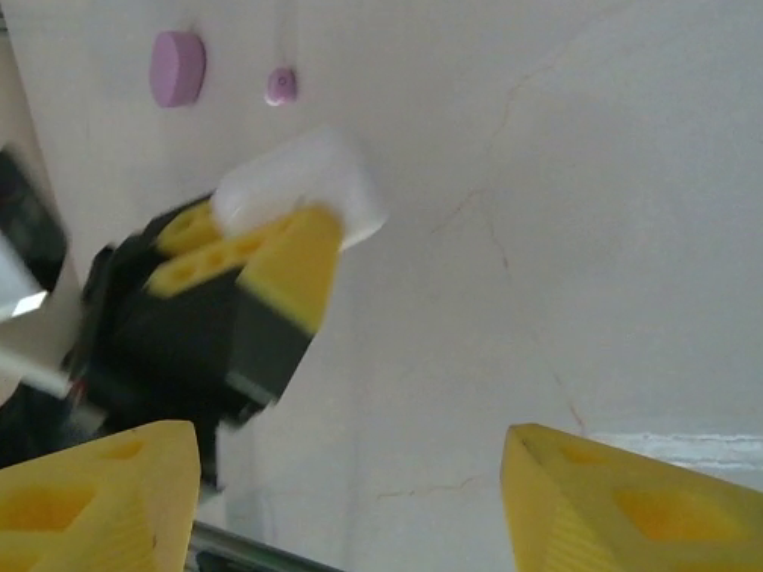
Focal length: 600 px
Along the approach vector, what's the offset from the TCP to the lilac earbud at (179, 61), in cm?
36.2
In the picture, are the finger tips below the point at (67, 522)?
no
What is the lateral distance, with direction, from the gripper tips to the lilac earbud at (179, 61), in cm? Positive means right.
-12.1
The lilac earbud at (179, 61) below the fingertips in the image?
no
